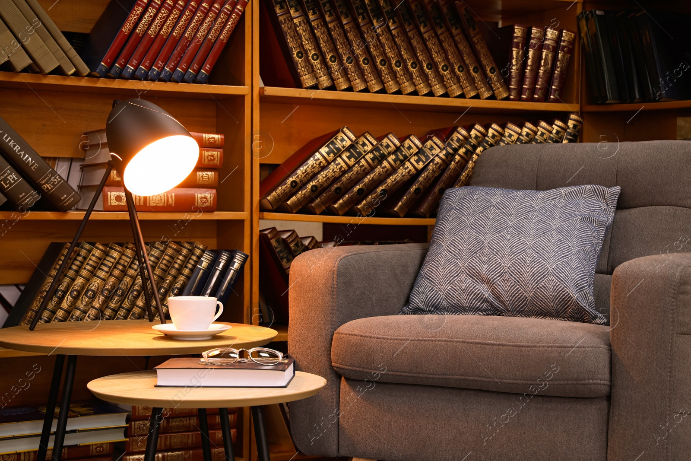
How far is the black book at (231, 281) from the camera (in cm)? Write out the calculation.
Edge pixels: (242, 251), (219, 301)
Physical size ≈ 12.0 cm
Apparent size = √((242 − 219)² + (301 − 251)²) = 55 px
Focal length ≈ 1470 px
Distance = focal length × physical size ÷ apparent size = 1470 × 12.0 ÷ 55 = 320.7 cm
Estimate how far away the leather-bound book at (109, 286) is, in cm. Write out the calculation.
Edge pixels: (133, 245), (90, 320)
Physical size ≈ 18.7 cm
Apparent size = √((133 − 90)² + (320 − 245)²) = 86 px
Distance = focal length × physical size ÷ apparent size = 1470 × 18.7 ÷ 86 = 319.6 cm
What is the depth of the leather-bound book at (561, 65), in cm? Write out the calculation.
Edge pixels: (569, 31), (554, 102)
Physical size ≈ 17.9 cm
Apparent size = √((569 − 554)² + (102 − 31)²) = 73 px
Distance = focal length × physical size ÷ apparent size = 1470 × 17.9 ÷ 73 = 360.5 cm
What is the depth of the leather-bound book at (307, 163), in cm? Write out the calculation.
Edge pixels: (259, 203), (347, 127)
Physical size ≈ 26.3 cm
Apparent size = √((347 − 259)² + (203 − 127)²) = 116 px
Distance = focal length × physical size ÷ apparent size = 1470 × 26.3 ÷ 116 = 333.3 cm
